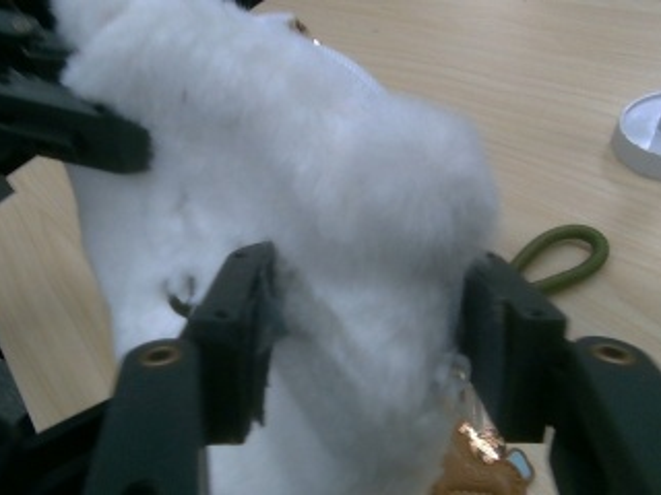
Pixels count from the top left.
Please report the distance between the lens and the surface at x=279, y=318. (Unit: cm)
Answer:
10.1cm.
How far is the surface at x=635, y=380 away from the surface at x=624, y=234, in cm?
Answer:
19.3cm.
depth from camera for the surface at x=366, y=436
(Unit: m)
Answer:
0.094m.
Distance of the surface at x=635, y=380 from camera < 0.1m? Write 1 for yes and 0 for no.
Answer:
1
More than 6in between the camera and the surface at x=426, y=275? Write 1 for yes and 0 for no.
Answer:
0
